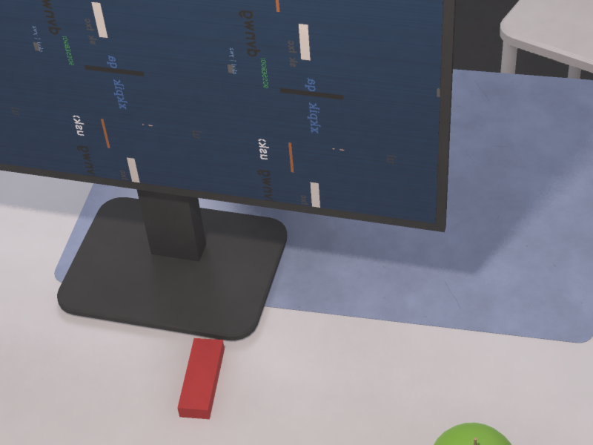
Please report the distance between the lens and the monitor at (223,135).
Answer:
111.0 centimeters or so.
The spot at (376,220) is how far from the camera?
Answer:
Somewhere near 114.3 centimeters.
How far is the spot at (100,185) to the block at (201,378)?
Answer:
approx 32.2 centimeters
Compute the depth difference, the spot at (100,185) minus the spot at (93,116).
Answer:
By about 24.2 centimeters.
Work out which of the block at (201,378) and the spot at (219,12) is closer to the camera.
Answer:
Going with the spot at (219,12).
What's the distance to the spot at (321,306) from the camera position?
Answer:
The depth is 123.2 centimeters.
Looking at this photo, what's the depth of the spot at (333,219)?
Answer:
Looks like 131.7 centimeters.
